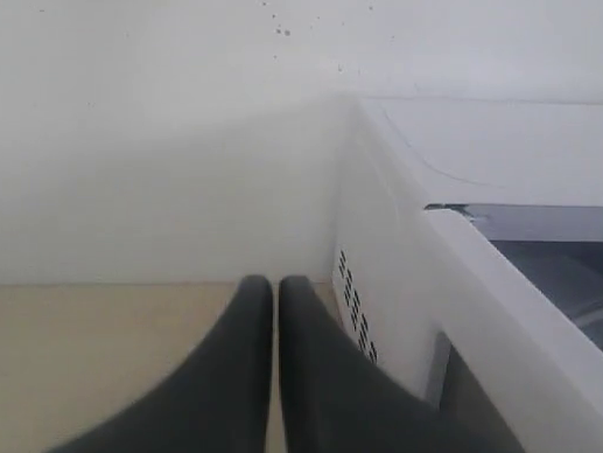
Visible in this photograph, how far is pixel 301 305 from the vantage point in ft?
0.33

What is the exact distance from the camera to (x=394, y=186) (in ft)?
1.51

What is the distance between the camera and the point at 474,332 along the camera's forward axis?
1.046ft

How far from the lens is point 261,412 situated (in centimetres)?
6.7

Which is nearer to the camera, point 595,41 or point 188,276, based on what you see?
point 595,41

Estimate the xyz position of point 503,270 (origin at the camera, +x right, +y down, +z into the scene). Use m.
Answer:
(0.110, 0.023, 0.322)

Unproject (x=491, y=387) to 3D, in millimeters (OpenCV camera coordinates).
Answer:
(95, 80, 300)

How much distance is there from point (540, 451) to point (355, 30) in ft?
1.45

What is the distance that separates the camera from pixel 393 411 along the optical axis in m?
0.07

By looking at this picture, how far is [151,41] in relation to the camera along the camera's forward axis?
1.852 feet

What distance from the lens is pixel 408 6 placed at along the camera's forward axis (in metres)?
0.57

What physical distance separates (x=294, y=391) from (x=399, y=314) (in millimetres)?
386

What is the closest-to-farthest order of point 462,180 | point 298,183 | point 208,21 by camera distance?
point 462,180
point 208,21
point 298,183

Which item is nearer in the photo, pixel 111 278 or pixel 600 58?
pixel 600 58

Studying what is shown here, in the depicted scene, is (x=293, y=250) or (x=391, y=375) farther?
(x=293, y=250)

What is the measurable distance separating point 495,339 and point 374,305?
0.23 metres

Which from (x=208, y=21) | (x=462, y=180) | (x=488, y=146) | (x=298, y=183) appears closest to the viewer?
(x=462, y=180)

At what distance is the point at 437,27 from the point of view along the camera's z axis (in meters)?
0.59

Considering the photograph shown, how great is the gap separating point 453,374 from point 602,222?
0.14m

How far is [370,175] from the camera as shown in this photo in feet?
1.76

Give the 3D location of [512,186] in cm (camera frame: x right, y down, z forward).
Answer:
(15.1, -2.9, 41.8)

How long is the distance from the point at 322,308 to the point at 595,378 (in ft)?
0.63

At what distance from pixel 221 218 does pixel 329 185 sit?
134 mm
